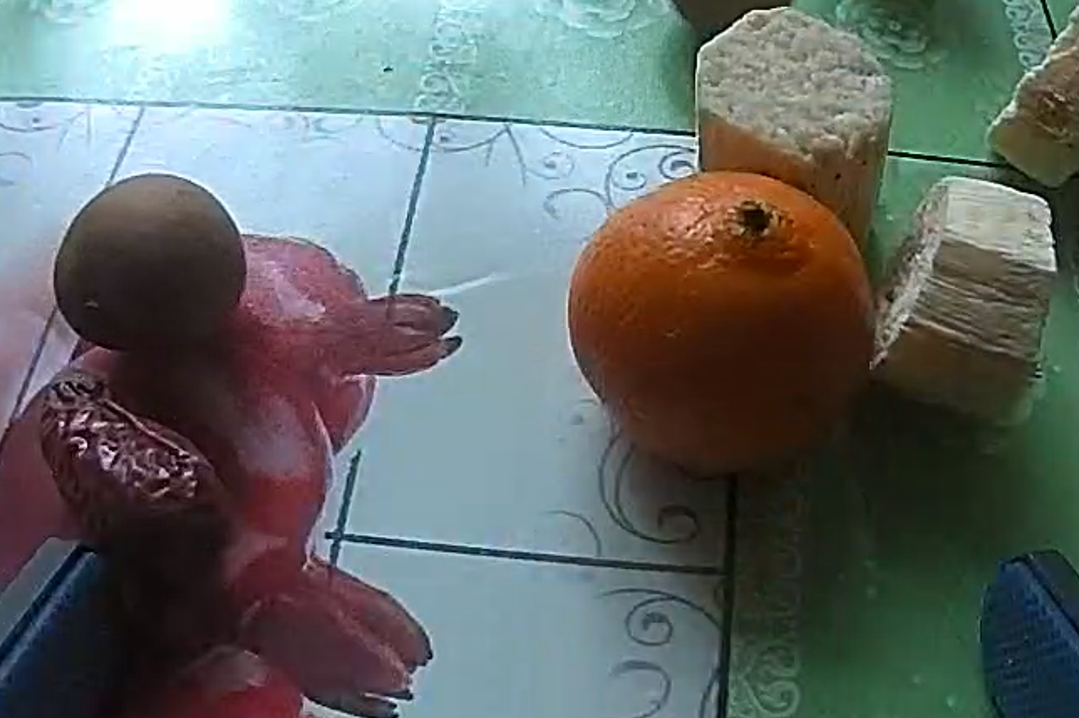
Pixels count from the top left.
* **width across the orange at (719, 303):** 1.3 in
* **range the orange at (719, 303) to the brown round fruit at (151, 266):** 2.7 in
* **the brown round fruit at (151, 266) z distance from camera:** 4.7 in
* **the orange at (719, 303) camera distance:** 4.1 in
